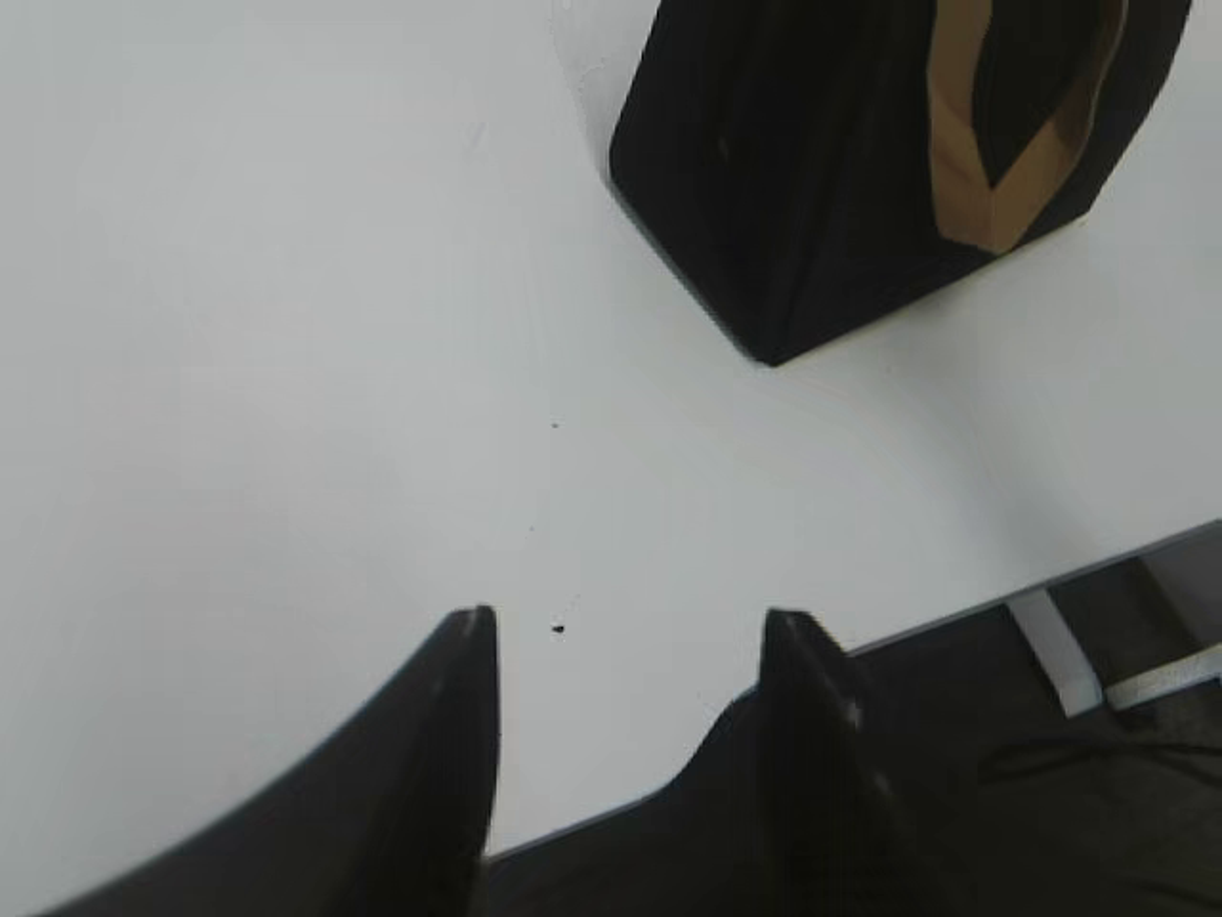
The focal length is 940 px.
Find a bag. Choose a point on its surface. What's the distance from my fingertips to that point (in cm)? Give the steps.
Where the fingertips would meet: pixel (632, 704), depth ≈ 12.0 cm
Bag: pixel (825, 157), depth ≈ 38.1 cm
Ahead = object depth − fingertip depth = 38.1 − 12.0 = 26.1 cm
Right of the fingertips ≈ 8.4 cm
Down from the fingertips ≈ -14.4 cm
Total distance = √(ahead² + right² + down²) = √(26.1² + 8.4² + (-14.4)²) = 31.0 cm
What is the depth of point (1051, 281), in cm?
51.7
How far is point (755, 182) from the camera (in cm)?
41.6
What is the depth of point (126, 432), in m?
0.392
